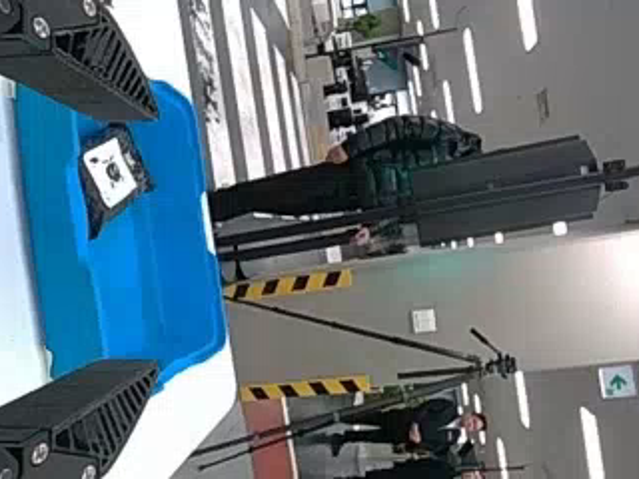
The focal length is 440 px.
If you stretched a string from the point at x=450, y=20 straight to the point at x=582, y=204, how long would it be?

Around 573.0 centimeters.

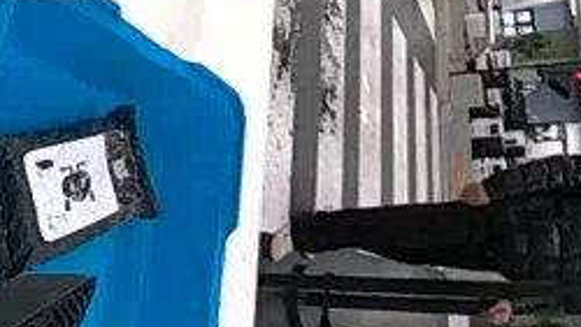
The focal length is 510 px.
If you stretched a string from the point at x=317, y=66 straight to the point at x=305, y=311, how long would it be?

Around 133.1 centimeters.

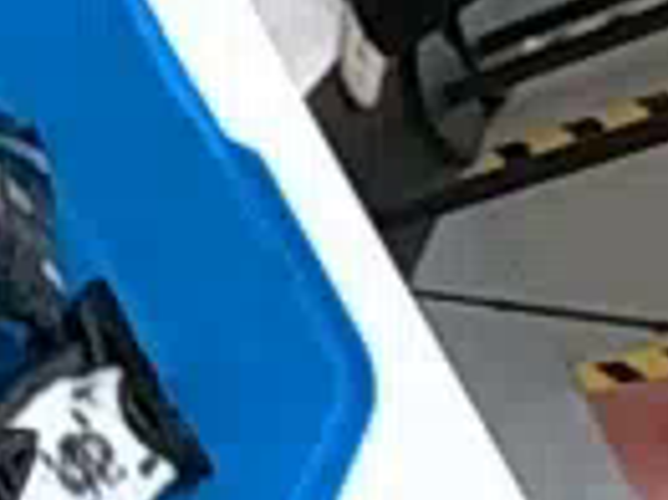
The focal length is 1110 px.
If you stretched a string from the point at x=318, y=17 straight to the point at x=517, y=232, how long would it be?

Around 84.2 centimeters.

